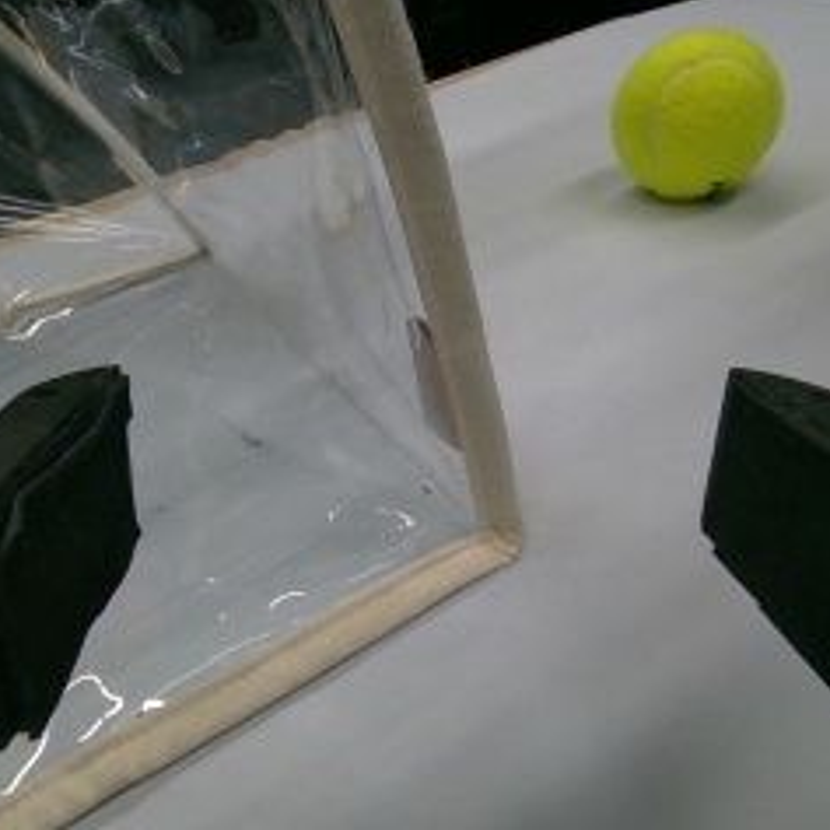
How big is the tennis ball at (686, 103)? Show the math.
Actual span ≈ 6.2 cm
Edges: (641, 58), (750, 167)
Span in the image = √((750 - 641)² + (167 - 58)²) = 154 px
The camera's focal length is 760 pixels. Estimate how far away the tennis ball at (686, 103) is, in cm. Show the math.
Distance = focal length × actual span / span in the image = 760 × 6.2 / 154 = 30.6 cm
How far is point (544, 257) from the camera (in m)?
0.313
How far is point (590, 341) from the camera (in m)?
0.259
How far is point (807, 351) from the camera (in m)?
0.235
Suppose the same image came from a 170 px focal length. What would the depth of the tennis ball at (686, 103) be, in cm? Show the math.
Distance = focal length × actual span / span in the image = 170 × 6.2 / 154 = 6.8 cm
